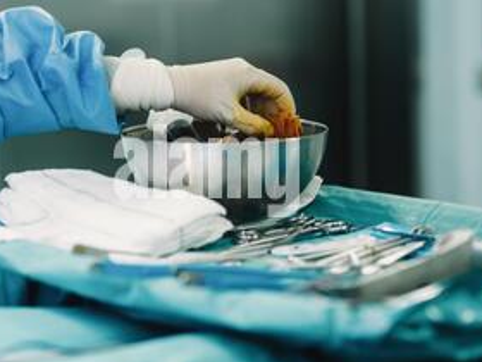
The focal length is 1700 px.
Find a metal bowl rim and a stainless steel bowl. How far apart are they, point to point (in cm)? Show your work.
Metal bowl rim: pixel (233, 143), depth ≈ 145.5 cm
Stainless steel bowl: pixel (229, 168), depth ≈ 145.8 cm
Gap across the image ≈ 2.1 cm
Depth gap = 145.8 - 145.5 = 0.3 cm
Distance = √(gap across the image² + depth gap²) = √(2.1² + 0.3²) = 2.1 cm
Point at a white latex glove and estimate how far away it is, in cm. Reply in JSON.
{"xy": [200, 90], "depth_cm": 161.1}
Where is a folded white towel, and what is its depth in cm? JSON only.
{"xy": [95, 216], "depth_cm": 138.0}
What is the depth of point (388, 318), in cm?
113.8
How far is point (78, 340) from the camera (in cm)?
122.7
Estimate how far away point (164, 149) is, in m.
1.480
